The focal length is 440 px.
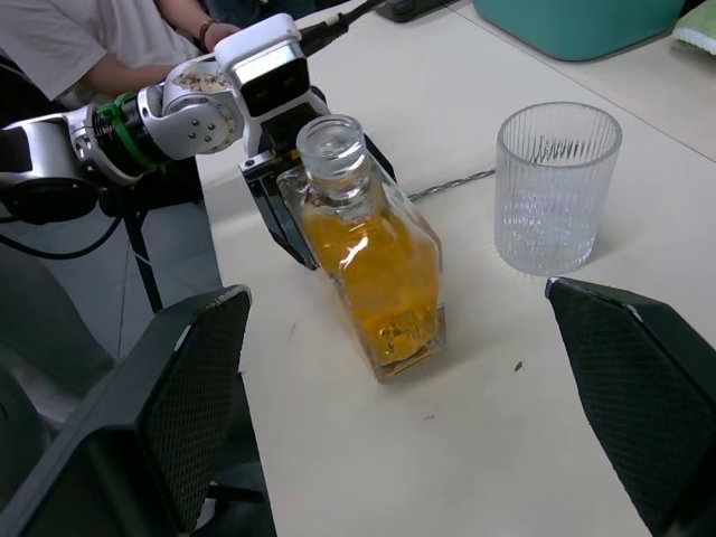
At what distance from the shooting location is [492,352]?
27.5cm

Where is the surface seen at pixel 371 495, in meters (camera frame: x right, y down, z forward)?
(0.006, 0.124, 0.236)

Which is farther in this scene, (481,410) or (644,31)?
(644,31)

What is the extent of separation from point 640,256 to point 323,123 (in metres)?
0.240

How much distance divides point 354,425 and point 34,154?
297 millimetres

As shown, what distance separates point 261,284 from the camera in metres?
0.346

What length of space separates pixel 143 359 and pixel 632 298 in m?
0.082

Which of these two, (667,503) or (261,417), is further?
(261,417)

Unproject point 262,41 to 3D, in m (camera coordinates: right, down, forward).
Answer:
(-0.051, -0.116, 0.225)

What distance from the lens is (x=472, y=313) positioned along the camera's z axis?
0.296 metres

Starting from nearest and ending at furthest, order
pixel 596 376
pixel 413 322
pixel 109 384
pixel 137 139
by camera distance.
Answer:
pixel 109 384, pixel 596 376, pixel 413 322, pixel 137 139

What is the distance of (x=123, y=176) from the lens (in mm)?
342

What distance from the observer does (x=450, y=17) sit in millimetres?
599

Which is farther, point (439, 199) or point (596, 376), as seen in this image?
point (439, 199)

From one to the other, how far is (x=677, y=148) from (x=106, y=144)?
45.2cm

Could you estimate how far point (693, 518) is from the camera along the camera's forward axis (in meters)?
0.063

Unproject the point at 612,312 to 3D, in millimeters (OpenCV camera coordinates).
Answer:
(45, 8, 78)

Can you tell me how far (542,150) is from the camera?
0.292 meters

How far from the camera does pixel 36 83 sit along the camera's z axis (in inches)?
39.09

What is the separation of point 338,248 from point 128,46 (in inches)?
46.27

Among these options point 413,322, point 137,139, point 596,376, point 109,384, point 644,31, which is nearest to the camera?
point 109,384

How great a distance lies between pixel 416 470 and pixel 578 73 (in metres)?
0.425

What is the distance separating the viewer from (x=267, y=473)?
0.828ft
